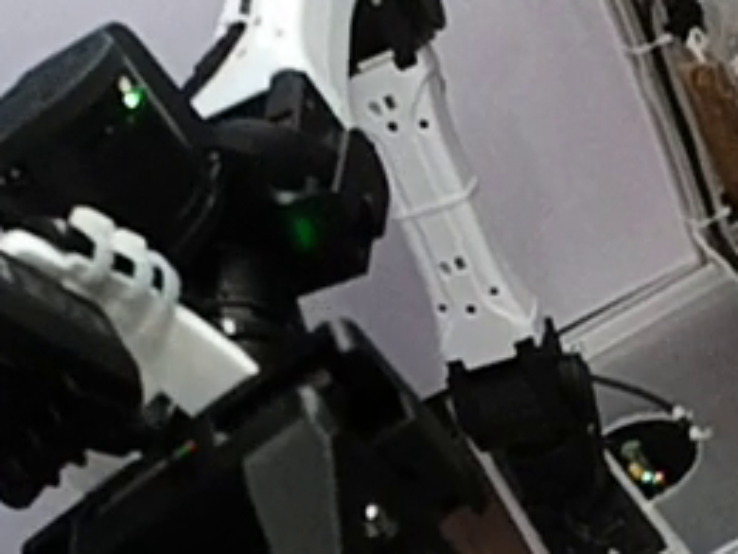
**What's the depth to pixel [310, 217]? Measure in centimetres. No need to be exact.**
The camera sees pixel [310, 217] at a depth of 31 centimetres.

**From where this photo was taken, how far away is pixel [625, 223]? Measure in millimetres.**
The distance between the lens and pixel [625, 223] is 852 millimetres.

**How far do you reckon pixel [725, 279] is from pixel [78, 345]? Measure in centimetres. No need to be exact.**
The segment joining pixel [725, 279] and pixel [78, 345] has a length of 77 centimetres.

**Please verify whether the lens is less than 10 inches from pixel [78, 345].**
yes

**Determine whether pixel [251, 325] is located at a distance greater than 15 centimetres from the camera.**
yes

